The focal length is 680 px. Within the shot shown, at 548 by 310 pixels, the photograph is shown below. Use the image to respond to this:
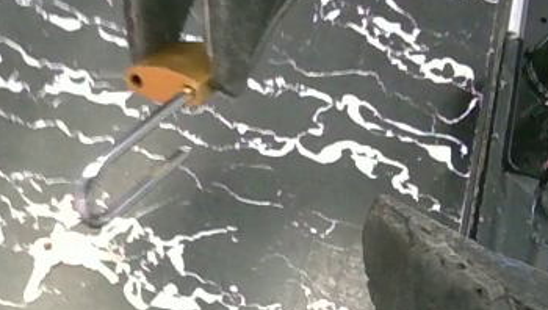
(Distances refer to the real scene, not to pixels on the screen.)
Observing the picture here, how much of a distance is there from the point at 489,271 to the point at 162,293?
1.251ft

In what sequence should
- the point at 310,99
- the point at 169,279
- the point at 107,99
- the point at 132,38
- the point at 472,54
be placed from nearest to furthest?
the point at 132,38, the point at 169,279, the point at 107,99, the point at 310,99, the point at 472,54

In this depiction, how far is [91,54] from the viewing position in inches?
20.57

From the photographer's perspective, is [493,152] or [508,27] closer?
[493,152]

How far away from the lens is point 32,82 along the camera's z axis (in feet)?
1.649

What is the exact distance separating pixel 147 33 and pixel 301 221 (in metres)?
0.298

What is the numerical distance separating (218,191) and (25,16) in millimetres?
213

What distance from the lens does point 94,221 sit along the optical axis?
465 millimetres

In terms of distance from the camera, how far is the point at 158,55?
225 millimetres

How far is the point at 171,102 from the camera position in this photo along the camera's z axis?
219mm

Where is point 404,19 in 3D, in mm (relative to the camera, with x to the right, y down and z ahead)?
(109, -116, 597)

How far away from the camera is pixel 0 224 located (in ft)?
1.491

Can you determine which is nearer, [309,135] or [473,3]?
[309,135]

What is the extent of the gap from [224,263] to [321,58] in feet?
0.628

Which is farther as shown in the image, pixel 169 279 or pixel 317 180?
pixel 317 180

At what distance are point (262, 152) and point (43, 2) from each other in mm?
218

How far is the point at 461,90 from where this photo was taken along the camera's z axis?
0.578m

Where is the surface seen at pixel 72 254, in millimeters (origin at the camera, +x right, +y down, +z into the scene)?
(-139, 69, 457)

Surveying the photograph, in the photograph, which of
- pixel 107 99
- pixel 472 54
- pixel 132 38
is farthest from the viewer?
pixel 472 54

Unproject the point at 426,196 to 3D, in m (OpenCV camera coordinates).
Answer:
(0.112, 0.030, 0.533)

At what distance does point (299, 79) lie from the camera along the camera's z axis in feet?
1.812

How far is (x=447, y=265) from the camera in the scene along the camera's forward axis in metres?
0.110

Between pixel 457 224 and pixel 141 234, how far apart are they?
0.233 meters
